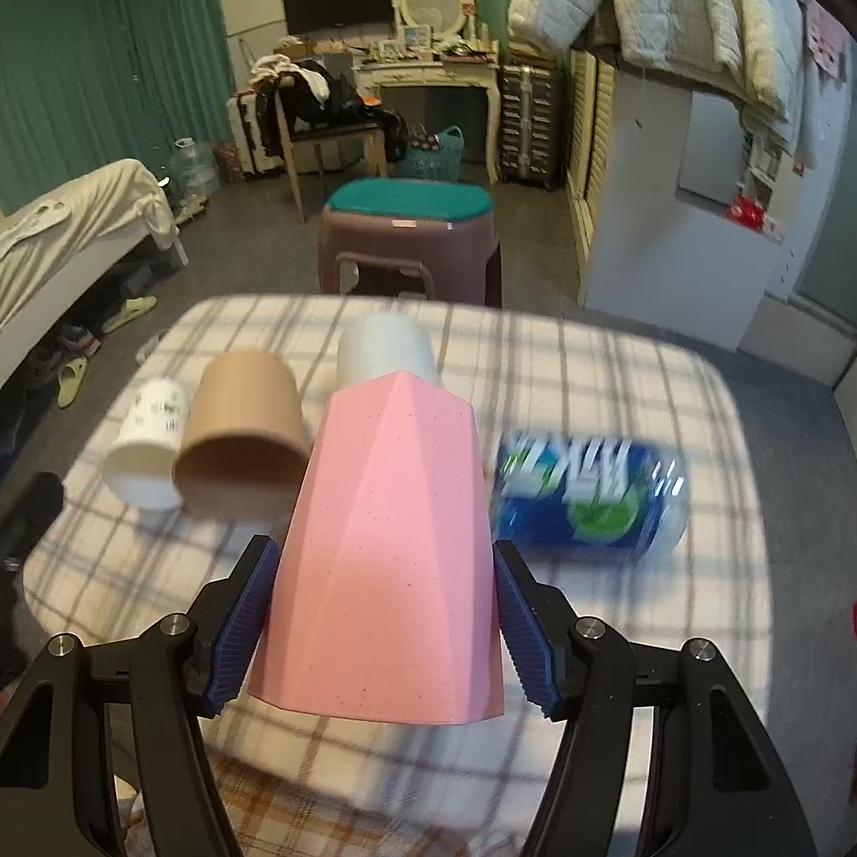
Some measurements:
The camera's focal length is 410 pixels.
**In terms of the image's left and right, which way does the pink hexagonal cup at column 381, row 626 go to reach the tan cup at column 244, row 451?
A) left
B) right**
A

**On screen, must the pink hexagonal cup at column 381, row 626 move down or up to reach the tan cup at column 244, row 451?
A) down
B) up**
B

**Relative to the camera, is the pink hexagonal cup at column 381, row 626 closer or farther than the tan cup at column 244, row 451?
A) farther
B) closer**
B

